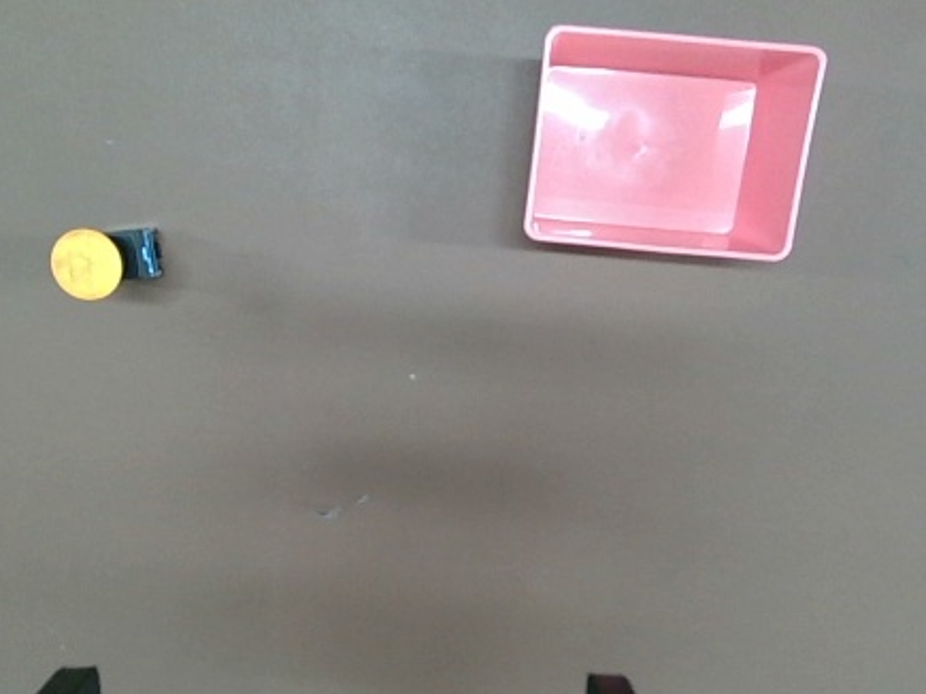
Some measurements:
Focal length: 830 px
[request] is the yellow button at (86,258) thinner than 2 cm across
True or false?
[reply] False.
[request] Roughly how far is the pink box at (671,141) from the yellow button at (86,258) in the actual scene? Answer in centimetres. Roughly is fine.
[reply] 35
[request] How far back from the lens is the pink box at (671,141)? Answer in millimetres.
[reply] 496
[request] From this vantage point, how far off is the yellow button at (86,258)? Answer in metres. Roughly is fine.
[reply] 0.45
